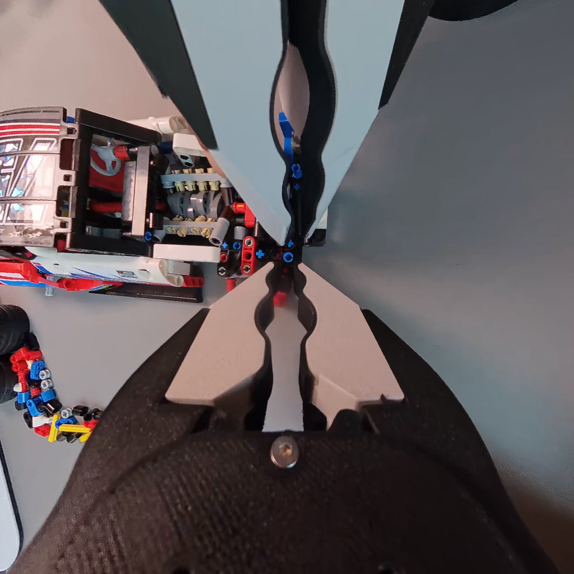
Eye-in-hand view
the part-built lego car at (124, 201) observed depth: 141 mm
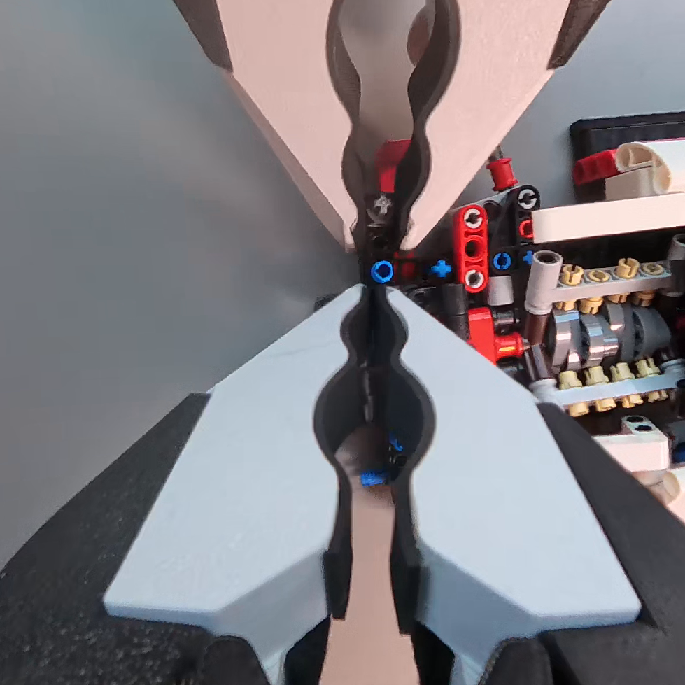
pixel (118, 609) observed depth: 65 mm
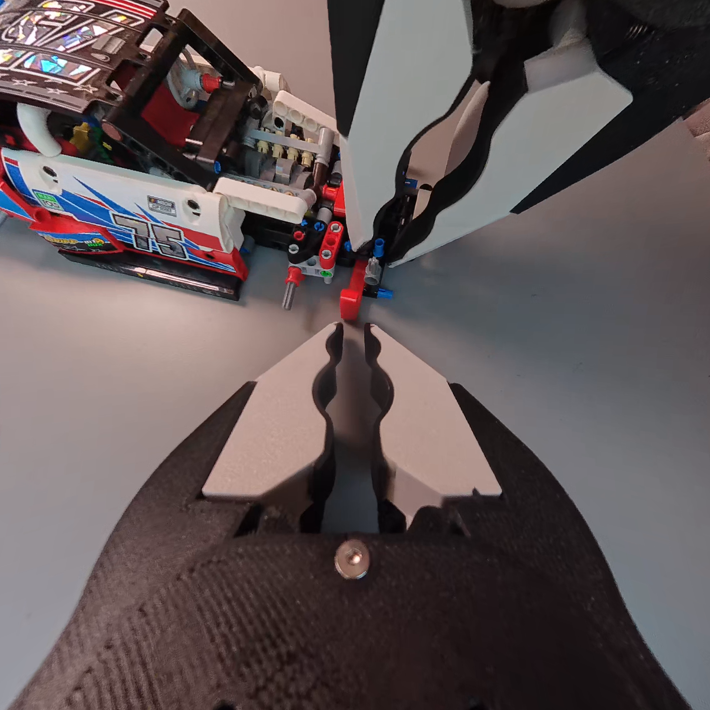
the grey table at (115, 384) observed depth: 145 mm
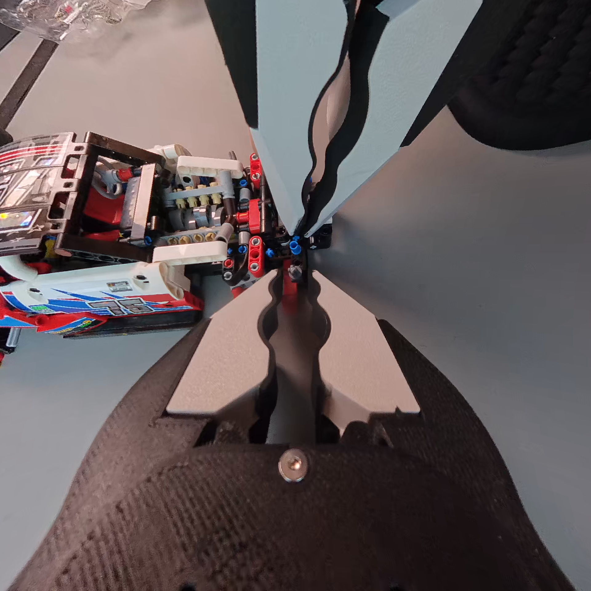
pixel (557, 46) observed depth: 164 mm
